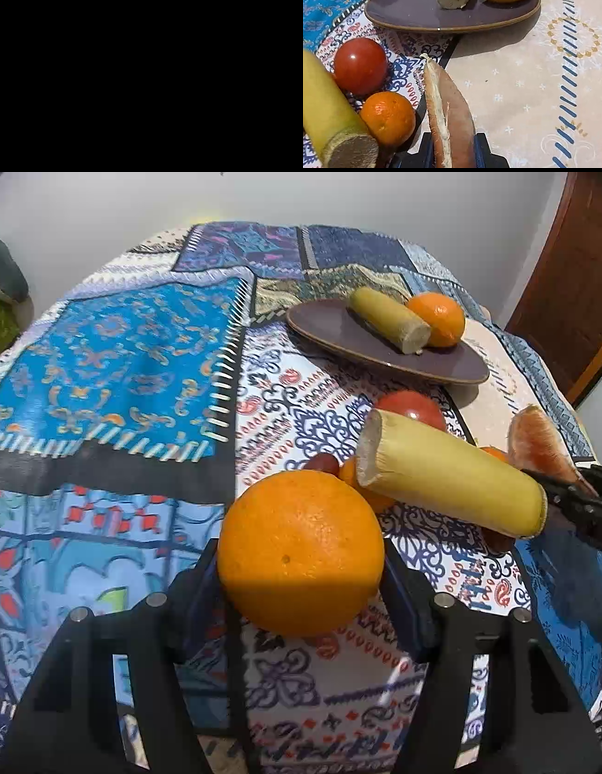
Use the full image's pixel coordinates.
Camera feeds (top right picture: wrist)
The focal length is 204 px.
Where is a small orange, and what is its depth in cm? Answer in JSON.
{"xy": [388, 118], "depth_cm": 11.9}
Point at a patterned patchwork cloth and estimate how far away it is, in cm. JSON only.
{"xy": [572, 76], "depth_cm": 14.1}
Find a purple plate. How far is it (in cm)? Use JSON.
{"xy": [408, 8], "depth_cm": 21.2}
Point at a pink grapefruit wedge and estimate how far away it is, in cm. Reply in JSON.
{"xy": [452, 136], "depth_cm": 10.1}
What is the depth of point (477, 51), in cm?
16.5
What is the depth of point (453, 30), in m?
0.141
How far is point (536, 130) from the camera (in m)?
0.123
